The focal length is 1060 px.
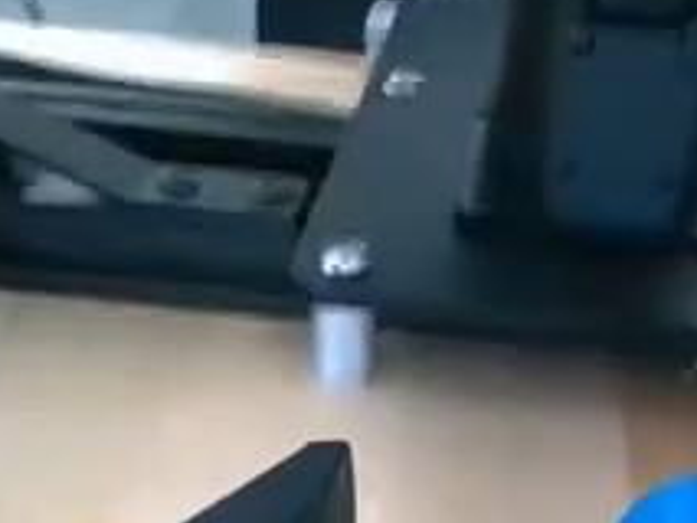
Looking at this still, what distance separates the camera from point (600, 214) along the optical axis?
207 millimetres

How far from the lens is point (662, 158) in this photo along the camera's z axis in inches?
8.03

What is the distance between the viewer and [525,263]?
0.656ft

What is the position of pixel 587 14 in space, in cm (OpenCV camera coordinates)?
(4.6, -4.7, 19.9)

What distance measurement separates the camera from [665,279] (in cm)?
19.6

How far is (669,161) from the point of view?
204mm

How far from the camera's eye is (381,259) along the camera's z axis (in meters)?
0.198

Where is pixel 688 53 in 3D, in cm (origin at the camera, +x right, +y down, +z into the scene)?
(6.6, -4.0, 19.8)

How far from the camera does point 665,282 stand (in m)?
0.195

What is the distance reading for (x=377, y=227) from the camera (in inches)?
8.15

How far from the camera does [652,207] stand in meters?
0.206

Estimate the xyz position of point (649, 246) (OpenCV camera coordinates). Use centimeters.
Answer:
(6.0, -0.3, 20.5)
